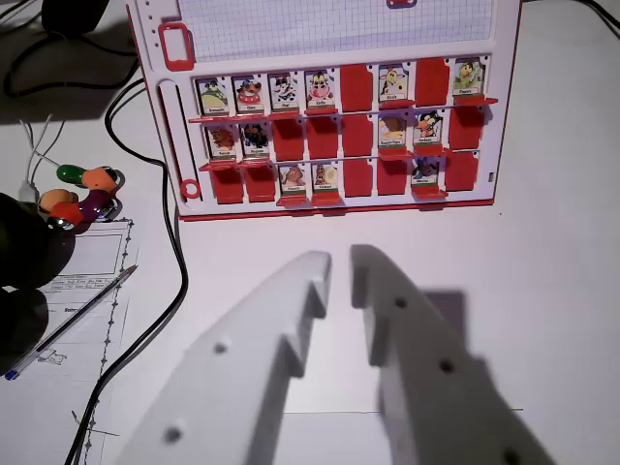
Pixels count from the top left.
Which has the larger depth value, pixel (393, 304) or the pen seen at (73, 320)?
the pen seen at (73, 320)
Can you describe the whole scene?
A pale gripper reaches over a white surface towards a red and white game board with rows of small picture cards, some flipped up and others down. To the left are printed paper, a pen, a black cable and a cluster of shiny, colourful rounded objects.
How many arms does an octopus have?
An octopus has eight arms.
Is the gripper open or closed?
Slightly open
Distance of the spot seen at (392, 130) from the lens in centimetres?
29.9cm
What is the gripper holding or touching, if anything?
Nothing
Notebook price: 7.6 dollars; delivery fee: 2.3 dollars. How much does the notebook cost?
The notebook costs 7.6 dollars.
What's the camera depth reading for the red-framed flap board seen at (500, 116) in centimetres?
29.0cm
